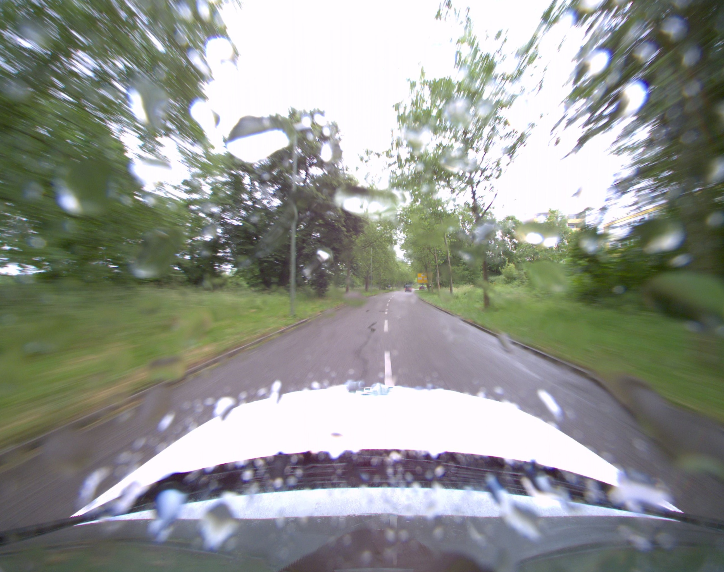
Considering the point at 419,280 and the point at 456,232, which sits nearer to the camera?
the point at 456,232

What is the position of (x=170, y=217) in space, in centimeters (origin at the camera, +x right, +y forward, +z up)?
(-784, 1080, 263)

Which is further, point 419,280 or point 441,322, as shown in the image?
point 419,280

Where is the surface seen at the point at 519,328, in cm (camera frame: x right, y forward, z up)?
(461, 821, -133)

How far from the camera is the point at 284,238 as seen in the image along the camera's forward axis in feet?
68.5

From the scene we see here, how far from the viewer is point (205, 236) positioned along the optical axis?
79.2 ft

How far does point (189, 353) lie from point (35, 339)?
102 inches

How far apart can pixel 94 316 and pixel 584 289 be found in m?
17.3

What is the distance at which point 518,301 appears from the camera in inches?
526

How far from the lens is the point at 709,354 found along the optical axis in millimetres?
4553

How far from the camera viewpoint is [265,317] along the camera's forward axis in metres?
11.2

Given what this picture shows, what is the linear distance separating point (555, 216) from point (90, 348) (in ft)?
175

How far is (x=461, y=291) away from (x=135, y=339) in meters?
25.9

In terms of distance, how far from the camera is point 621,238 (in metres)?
10.5

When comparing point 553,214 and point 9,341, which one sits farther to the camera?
point 553,214

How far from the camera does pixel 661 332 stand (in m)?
6.18

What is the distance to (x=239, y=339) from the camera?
22.5ft

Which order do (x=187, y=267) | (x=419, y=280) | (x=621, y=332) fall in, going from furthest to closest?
(x=419, y=280), (x=187, y=267), (x=621, y=332)

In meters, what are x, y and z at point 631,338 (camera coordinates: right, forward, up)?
(6.07, 6.21, -1.22)

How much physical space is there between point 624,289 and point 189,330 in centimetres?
1547

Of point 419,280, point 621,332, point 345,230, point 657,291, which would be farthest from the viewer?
point 419,280

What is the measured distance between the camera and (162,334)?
22.8ft

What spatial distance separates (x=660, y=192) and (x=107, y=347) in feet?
46.2
